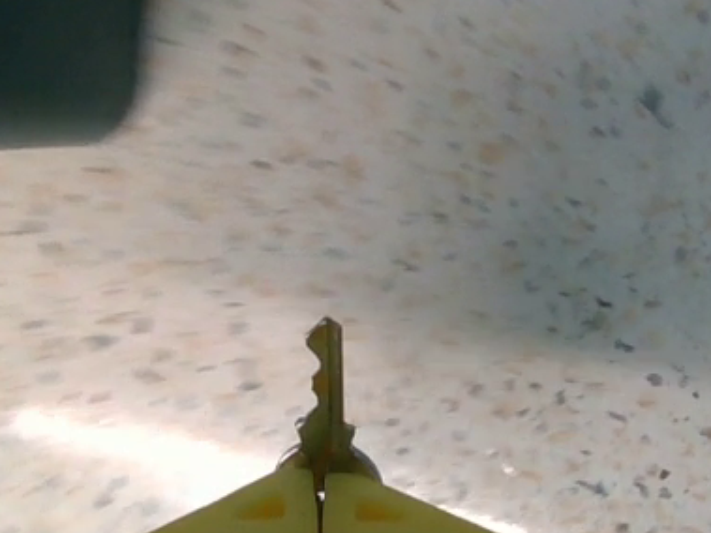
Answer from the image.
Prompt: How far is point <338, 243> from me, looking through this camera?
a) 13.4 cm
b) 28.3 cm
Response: a)

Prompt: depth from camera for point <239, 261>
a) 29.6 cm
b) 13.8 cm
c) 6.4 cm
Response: b)

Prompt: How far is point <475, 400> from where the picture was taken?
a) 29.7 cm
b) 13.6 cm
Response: b)

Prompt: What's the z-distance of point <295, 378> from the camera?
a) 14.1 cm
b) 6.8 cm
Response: a)

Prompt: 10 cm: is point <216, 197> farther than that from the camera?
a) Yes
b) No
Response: a)

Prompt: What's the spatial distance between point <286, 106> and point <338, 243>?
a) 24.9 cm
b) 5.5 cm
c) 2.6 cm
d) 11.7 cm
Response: c)

